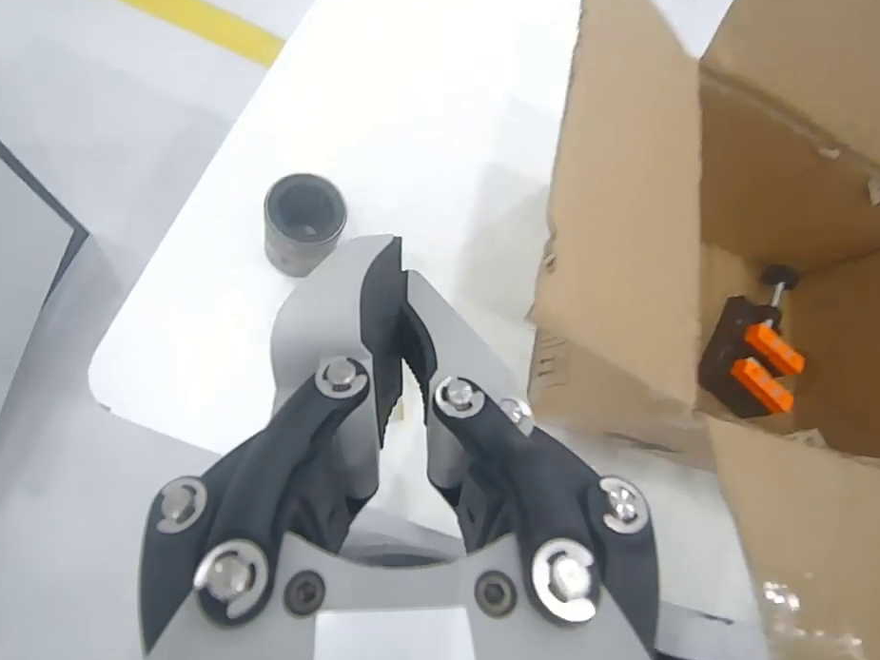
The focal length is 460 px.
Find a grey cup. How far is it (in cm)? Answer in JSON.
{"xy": [304, 225], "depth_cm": 28.4}
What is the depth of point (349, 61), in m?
0.408
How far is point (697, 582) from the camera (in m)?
0.364
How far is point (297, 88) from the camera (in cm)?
38.5
